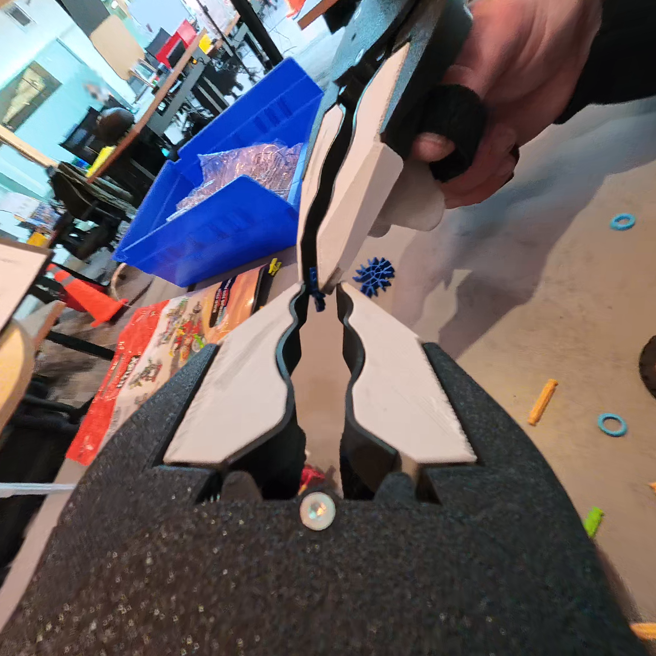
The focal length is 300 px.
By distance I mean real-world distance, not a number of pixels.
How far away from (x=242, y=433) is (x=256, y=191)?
257 millimetres

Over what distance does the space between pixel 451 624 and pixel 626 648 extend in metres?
0.024

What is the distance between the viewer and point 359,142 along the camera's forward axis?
12.4 cm

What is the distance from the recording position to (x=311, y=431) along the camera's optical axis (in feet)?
0.757

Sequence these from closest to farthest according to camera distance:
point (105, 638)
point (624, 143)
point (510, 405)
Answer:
point (105, 638)
point (510, 405)
point (624, 143)

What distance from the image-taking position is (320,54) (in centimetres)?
273.2

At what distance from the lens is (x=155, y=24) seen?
14.131ft

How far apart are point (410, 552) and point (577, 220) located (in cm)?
22.1

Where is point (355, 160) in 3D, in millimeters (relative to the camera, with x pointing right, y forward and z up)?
(12, 123, 70)

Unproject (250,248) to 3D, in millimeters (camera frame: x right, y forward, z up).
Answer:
(-94, 365, 97)

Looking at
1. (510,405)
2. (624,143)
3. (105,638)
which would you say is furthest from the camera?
(624,143)

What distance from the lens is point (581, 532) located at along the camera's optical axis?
0.054 m

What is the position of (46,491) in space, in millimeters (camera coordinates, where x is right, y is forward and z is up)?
(-188, 204, -109)

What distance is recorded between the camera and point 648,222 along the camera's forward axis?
165 millimetres

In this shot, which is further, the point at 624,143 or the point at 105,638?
the point at 624,143

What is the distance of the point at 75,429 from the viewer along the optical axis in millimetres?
1069

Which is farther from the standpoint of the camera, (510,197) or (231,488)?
(510,197)

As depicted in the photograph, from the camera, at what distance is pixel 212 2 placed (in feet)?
7.297

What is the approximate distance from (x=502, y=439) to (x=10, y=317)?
0.258 metres

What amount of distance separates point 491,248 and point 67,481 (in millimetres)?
579

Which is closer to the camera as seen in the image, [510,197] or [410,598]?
[410,598]

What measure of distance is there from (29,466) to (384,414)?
56.14 inches

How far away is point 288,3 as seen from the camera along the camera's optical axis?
13.483 feet
